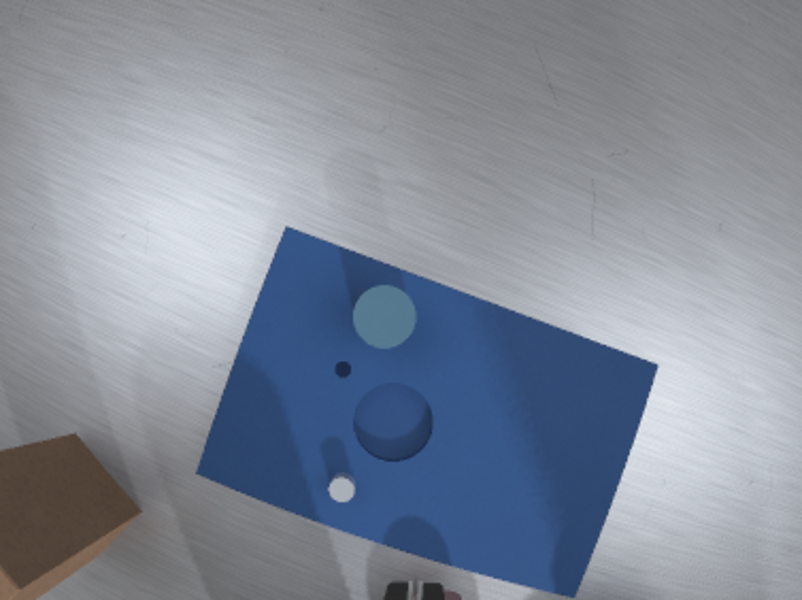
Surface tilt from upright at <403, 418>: 90°
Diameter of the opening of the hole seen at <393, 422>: 3.7cm
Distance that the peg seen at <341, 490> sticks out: 1.2cm
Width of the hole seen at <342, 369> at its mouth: 0.8cm
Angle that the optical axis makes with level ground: 84°
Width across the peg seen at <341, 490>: 1.1cm
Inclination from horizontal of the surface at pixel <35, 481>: 90°
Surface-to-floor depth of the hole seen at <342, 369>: 0.8cm
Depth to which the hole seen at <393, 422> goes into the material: 0.7cm
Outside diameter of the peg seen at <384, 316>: 2.6cm
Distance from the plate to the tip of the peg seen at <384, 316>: 3.4cm
